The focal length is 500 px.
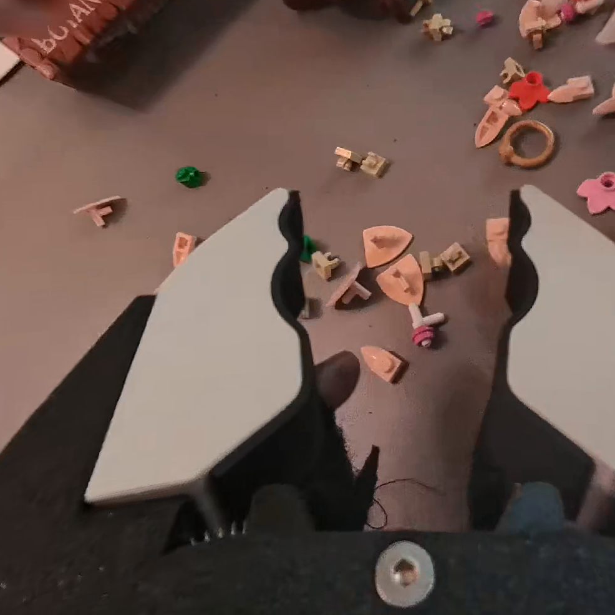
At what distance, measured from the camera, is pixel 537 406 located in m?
0.07

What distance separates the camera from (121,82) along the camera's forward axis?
29.2 cm

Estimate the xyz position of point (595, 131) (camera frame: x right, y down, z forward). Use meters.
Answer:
(0.103, -0.063, 0.157)

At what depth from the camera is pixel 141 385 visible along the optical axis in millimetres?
83

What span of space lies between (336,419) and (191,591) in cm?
12.3

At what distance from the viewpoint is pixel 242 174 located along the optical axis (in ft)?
0.75

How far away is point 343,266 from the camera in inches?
7.57

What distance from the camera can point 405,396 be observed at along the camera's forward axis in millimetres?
168

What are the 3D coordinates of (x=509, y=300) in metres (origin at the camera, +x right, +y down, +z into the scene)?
(0.044, -0.002, 0.104)

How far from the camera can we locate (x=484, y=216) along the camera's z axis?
170mm

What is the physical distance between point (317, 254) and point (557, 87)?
112mm

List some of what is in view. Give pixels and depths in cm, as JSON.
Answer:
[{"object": "smooth grey tabletop", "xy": [2, 275], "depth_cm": 28.2}]

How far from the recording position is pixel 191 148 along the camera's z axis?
9.86 inches
